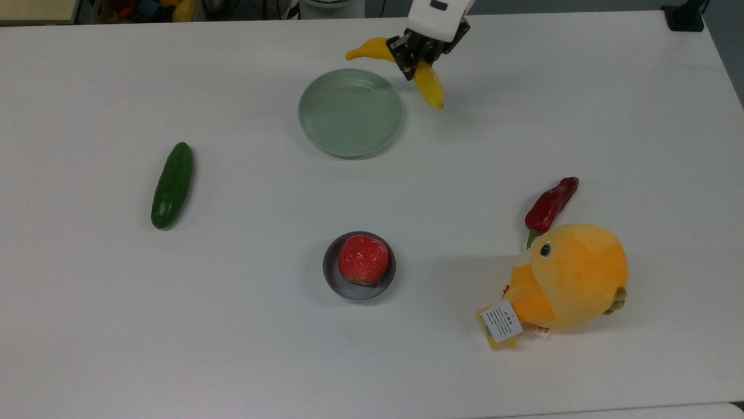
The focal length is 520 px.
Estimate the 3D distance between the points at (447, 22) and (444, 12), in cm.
1.3
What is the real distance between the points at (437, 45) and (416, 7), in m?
0.153
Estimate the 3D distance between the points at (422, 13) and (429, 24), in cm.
1.5
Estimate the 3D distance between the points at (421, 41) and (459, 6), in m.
0.125
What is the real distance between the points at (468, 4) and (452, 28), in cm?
4.0
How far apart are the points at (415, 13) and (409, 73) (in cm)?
19.8
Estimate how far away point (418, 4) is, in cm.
63.7
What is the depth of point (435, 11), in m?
0.637
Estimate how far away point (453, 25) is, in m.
0.638
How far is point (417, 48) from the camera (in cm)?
77.3
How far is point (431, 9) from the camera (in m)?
0.637
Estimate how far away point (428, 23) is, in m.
0.637
